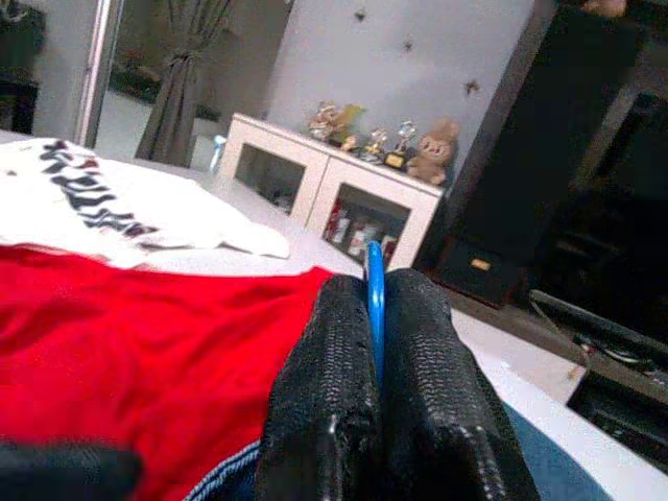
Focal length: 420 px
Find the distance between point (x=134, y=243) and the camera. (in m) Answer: Approximately 0.575 m.
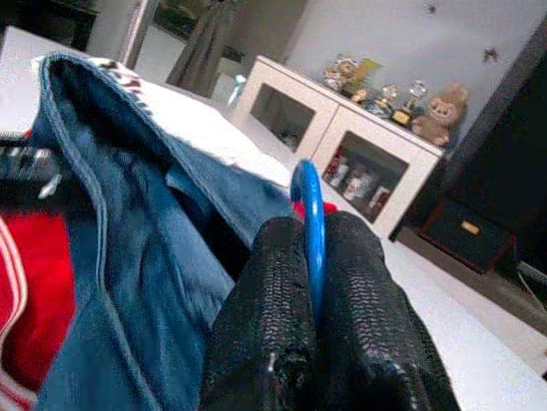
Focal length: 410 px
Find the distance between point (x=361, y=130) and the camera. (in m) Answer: Approximately 1.299 m.
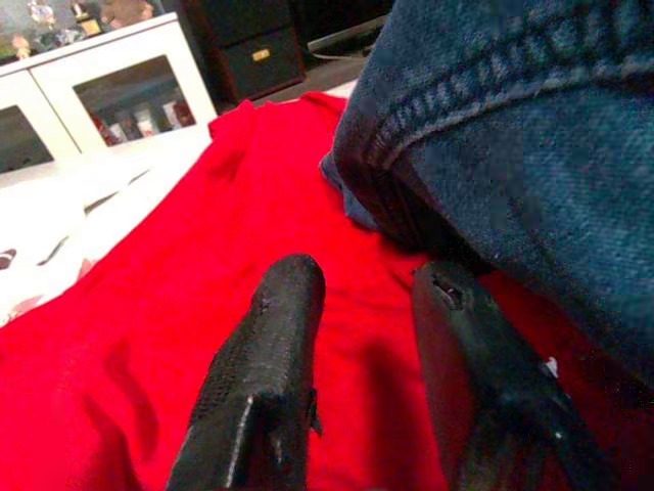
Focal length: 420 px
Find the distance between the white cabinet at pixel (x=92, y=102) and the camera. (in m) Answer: Approximately 1.046 m.
